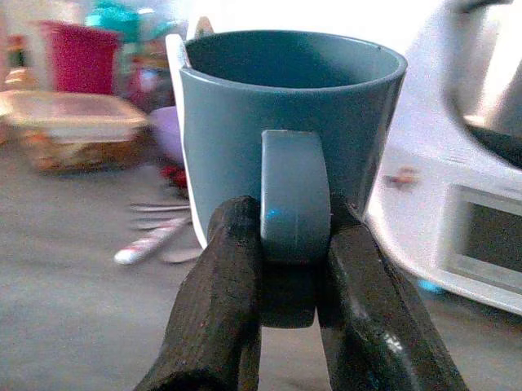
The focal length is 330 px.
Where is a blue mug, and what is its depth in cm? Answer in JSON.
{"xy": [285, 112], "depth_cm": 8.2}
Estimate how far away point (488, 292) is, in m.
0.26
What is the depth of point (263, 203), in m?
0.07
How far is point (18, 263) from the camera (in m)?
0.23
